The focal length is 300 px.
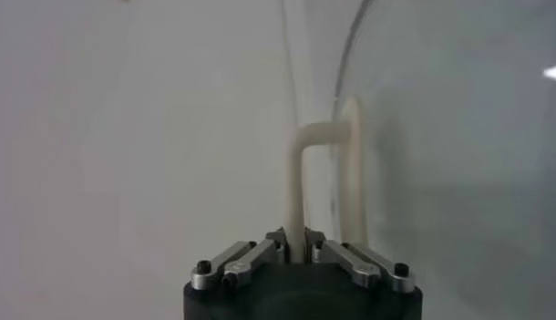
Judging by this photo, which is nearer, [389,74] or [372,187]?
[389,74]

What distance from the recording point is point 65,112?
0.500 metres

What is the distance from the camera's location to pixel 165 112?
1.708ft

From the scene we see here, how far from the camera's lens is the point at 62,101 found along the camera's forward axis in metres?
0.501

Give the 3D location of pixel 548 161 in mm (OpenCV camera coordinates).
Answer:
(104, 1, 113)

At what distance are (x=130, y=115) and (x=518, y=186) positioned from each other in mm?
532

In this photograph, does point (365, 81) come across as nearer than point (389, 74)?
No

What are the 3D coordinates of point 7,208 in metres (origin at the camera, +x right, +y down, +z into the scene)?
(-0.429, 0.077, 0.479)

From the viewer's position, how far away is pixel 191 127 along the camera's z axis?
0.524 metres

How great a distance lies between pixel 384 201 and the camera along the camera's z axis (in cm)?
26.6

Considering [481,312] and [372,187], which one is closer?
[481,312]

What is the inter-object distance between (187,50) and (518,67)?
0.512 m

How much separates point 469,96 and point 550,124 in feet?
0.134

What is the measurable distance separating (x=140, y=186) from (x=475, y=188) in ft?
1.599

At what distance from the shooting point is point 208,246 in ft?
1.681

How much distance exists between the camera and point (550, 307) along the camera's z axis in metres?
0.120

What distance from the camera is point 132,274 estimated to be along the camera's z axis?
494 millimetres
